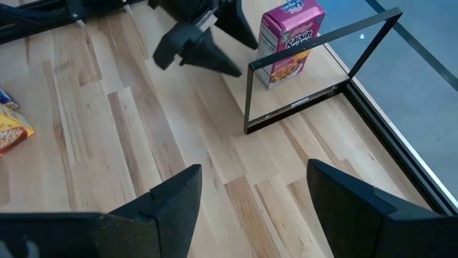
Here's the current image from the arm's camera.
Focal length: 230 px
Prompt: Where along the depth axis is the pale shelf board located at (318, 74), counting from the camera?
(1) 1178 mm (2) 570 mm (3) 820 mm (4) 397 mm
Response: (4) 397 mm

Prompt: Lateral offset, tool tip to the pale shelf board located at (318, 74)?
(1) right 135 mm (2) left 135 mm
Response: (1) right 135 mm

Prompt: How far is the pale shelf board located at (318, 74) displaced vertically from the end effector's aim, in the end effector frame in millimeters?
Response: up 3 mm

